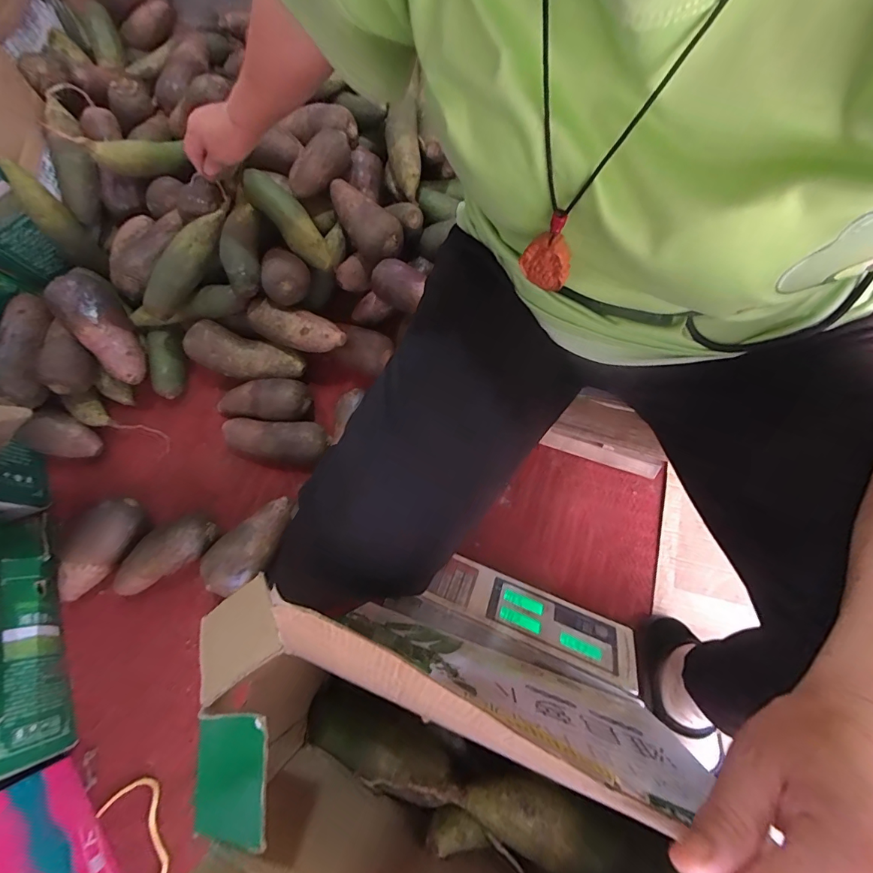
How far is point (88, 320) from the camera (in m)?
0.651
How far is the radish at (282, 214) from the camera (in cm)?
68.3
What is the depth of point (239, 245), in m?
0.638
